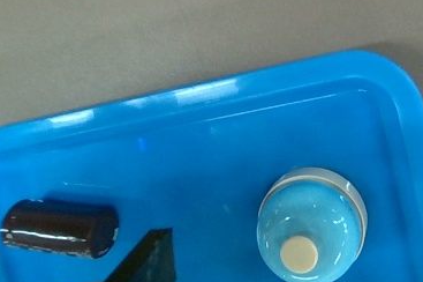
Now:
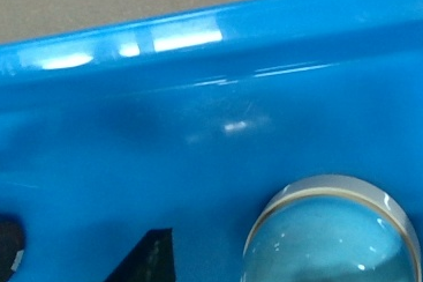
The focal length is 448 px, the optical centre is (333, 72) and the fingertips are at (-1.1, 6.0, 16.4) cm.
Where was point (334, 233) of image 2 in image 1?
[309, 201]
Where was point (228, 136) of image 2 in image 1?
[246, 147]
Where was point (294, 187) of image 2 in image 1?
[287, 175]
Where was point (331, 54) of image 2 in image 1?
[303, 96]
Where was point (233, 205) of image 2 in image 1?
[251, 188]
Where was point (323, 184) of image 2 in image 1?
[304, 173]
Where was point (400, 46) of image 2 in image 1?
[342, 88]
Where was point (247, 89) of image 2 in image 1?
[255, 118]
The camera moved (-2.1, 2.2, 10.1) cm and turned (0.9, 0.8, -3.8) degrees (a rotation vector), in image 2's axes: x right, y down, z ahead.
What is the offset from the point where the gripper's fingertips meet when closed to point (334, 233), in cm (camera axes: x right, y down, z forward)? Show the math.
Match in image 1: (309, 201)
Lens distortion: small
With the camera's turn undone = (309, 201) rotated by (-0.9, -0.8, 3.8) degrees = (294, 207)
Parallax in x = 294 − 334 = -40 px
Pixels from centre = 294 − 333 = -39 px
Depth = (focal length × move right − pixels from centre × move ahead) ÷ parallax = (448 × (-2.1) − (-39) × 10.1) ÷ (-40) = (-940.8 − (-393.9)) ÷ (-40) = -546.9 ÷ (-40) = 13.7 cm
Right of the camera = (x − centre x) × depth ÷ focal length = (334 − 333) × 13.7 ÷ 448 = 0.0 cm
Down from the camera = (y − centre y) × depth ÷ focal length = (233 − 72) × 13.7 ÷ 448 = 4.9 cm
From the fingertips = (right, down, depth) − fingertips = (0.0, 4.9, 13.7) − (-1.1, 6.0, 16.4) = (1.1, -1.1, -2.7) cm
If I closed now, would that point be between the fingertips? maybe
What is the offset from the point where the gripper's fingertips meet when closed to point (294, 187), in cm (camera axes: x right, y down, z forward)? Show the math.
Match in image 1: (287, 175)
Lens distortion: small
With the camera's turn undone = (287, 175) rotated by (-0.9, -0.8, 3.8) degrees = (273, 179)
Parallax in x = 273 − 294 = -21 px
Pixels from centre = 273 − 333 = -60 px
Depth = (focal length × move right − pixels from centre × move ahead) ÷ parallax = (448 × (-2.1) − (-60) × 10.1) ÷ (-21) = (-940.8 − (-606)) ÷ (-21) = -334.8 ÷ (-21) = 15.9 cm
Right of the camera = (x − centre x) × depth ÷ focal length = (294 − 333) × 15.9 ÷ 448 = -1.4 cm
Down from the camera = (y − centre y) × depth ÷ focal length = (187 − 72) × 15.9 ÷ 448 = 4.1 cm
From the fingertips = (right, down, depth) − fingertips = (-1.4, 4.1, 15.9) − (-1.1, 6.0, 16.4) = (-0.3, -1.9, -0.5) cm
If I closed now, would that point be between the fingertips? no
